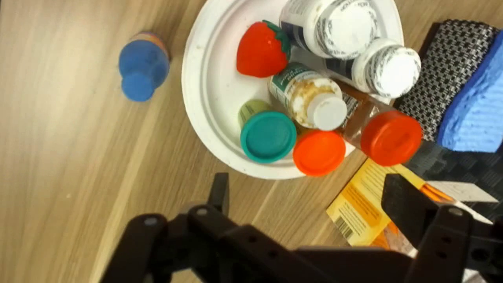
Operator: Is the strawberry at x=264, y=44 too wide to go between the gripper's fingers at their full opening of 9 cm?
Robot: no
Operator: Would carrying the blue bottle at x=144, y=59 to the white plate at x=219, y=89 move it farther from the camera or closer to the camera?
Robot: farther
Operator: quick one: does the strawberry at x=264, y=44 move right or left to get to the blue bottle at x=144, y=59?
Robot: left
